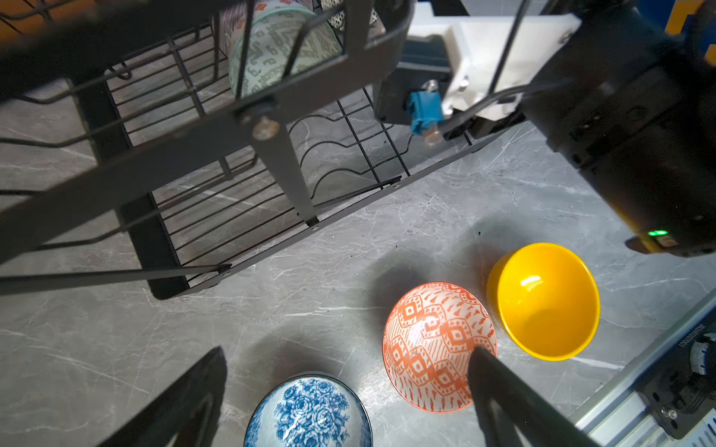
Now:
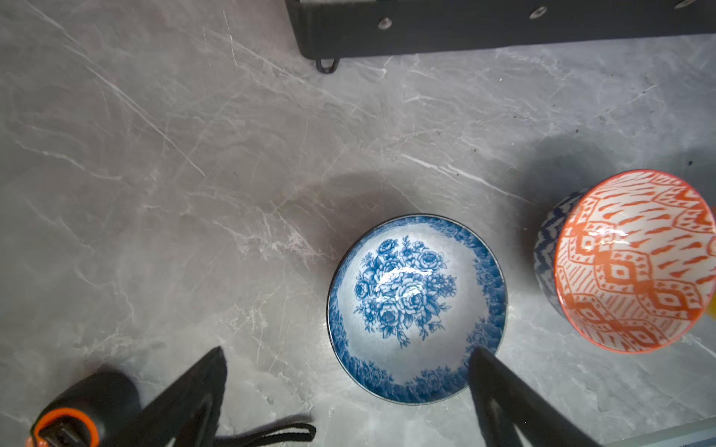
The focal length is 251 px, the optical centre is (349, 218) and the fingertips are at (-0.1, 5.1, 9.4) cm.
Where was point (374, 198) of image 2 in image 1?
[275, 354]
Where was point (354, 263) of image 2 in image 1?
[265, 416]
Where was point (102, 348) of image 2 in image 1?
out of view
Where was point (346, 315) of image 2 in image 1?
out of view
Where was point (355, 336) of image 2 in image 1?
out of view
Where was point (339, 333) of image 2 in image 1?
out of view
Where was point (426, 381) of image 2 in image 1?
out of view
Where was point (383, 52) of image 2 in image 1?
[246, 266]
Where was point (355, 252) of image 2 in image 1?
[261, 408]
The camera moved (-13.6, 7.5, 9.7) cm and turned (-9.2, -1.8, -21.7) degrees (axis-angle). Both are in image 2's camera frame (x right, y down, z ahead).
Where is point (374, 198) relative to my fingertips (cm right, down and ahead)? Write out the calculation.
Match in image 1: (275, 354)
Lens distortion: small
Corrected for the turn = (275, 354) rotated by (9.2, 1.8, 21.7) degrees = (253, 273)
Disparity in x = 253 - 374 = -121 px
Pixels from centre = 253 - 349 = -96 px
Depth = (focal length × move right - pixels from centre × move ahead) / disparity = (251 × (-13.6) - (-96) × 9.7) / (-121) = (-3413.6 - (-931.2)) / (-121) = -2482.4 / (-121) = 20.5 cm
Right of the camera = (x - centre x) × depth / focal length = (374 - 349) × 20.5 / 251 = 2.0 cm
Down from the camera = (y - centre y) × depth / focal length = (198 - 218) × 20.5 / 251 = -1.6 cm
From the fingertips = (right, down, depth) - fingertips = (2.0, -1.6, 20.5) - (-0.1, 5.1, 9.4) = (2.1, -6.7, 11.1) cm
Between the fingers? no
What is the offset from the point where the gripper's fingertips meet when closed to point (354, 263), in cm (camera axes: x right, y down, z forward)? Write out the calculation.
Match in image 1: (265, 416)
Lens distortion: small
Corrected for the turn = (265, 416) rotated by (9.2, 1.8, 21.7) degrees = (228, 319)
Disparity in x = 228 - 354 = -126 px
Pixels from centre = 228 - 349 = -121 px
Depth = (focal length × move right - pixels from centre × move ahead) / disparity = (251 × (-13.6) - (-121) × 9.7) / (-126) = (-3413.6 - (-1173.7)) / (-126) = -2239.9 / (-126) = 17.8 cm
Right of the camera ≈ 0.3 cm
Down from the camera ≈ 3.0 cm
From the fingertips = (right, down, depth) - fingertips = (0.3, 3.0, 17.8) - (-0.1, 5.1, 9.4) = (0.4, -2.1, 8.4) cm
Between the fingers? no
